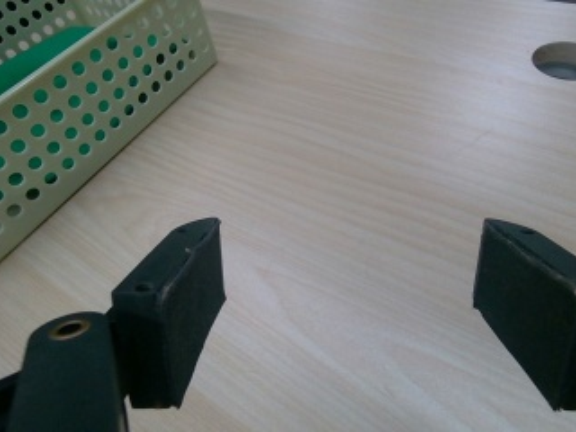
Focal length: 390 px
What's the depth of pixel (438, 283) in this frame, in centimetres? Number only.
20.2
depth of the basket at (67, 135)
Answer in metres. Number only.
0.280
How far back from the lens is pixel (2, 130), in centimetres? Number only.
24.1
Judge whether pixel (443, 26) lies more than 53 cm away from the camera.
No.
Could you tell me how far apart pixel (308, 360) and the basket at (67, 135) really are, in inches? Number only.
8.8
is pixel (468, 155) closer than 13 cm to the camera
No.
